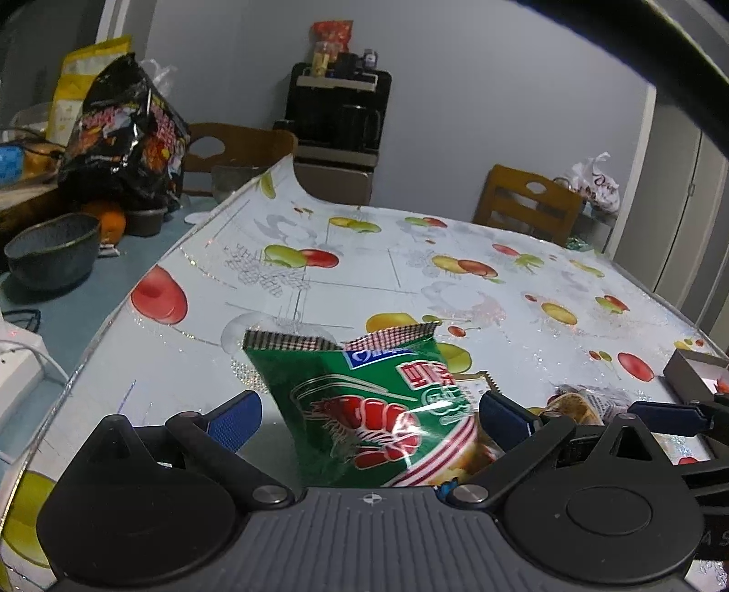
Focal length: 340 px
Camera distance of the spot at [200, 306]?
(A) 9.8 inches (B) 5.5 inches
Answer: A
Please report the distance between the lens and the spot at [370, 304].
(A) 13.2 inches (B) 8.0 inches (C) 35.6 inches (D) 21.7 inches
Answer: A
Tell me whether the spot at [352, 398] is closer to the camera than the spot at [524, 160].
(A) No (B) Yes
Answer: B
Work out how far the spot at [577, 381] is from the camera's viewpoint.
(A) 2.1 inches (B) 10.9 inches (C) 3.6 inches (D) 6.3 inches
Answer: B
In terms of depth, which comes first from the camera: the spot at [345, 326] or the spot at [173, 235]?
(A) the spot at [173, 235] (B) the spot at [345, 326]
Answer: B
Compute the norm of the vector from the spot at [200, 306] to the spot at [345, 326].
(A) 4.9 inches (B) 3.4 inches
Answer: A
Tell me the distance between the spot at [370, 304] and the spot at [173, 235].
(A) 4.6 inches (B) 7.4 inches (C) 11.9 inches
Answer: C
